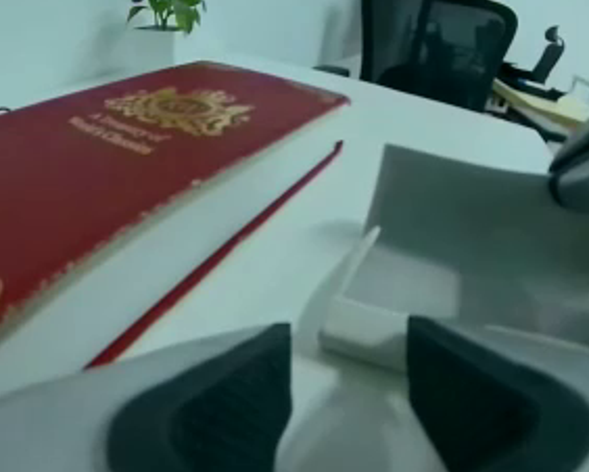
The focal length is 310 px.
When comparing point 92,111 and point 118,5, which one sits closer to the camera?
point 92,111

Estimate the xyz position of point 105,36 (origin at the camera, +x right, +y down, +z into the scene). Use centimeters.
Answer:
(-26.3, -25.1, 34.0)

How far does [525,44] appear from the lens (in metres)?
2.691

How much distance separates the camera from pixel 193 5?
326 millimetres

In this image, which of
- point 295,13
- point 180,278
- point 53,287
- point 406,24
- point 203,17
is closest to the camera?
point 53,287

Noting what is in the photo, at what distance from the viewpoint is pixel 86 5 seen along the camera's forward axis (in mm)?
293

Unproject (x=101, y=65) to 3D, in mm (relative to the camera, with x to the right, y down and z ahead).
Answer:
(-269, -216, 357)

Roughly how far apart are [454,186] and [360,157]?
4.72 inches

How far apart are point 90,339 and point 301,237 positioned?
110 millimetres

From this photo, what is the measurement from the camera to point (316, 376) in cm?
11.4

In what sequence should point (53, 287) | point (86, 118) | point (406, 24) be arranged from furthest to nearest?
point (406, 24) > point (86, 118) > point (53, 287)

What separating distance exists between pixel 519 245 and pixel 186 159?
0.169m

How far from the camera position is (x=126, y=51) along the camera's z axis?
0.376 m

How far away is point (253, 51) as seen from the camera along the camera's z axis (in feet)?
2.052

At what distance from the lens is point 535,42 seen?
262.7 centimetres

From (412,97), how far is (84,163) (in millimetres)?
455

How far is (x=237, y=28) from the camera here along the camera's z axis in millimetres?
545

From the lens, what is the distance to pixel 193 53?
485mm

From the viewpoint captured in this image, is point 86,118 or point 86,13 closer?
point 86,118

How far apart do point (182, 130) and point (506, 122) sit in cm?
47.0

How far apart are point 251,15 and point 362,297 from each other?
0.656 m

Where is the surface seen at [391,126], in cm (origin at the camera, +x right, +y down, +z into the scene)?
(10.8, -12.1, 32.3)

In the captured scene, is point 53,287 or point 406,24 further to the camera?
point 406,24
